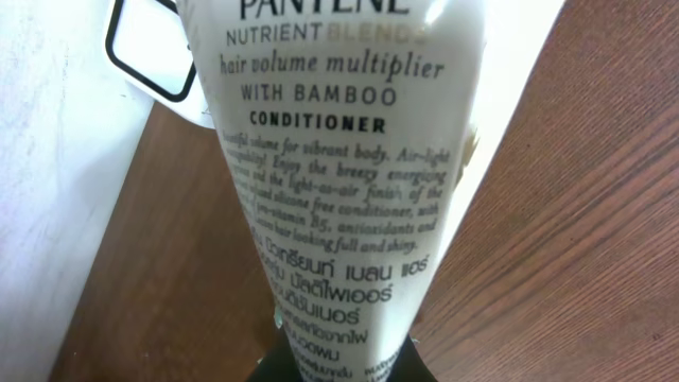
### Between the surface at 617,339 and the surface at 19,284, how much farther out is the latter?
about 24.9 cm

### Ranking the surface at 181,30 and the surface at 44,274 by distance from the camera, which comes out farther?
the surface at 44,274

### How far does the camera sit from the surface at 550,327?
about 23.6 cm

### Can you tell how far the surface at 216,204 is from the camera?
about 38.1 cm

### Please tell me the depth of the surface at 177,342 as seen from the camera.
about 44.6 cm

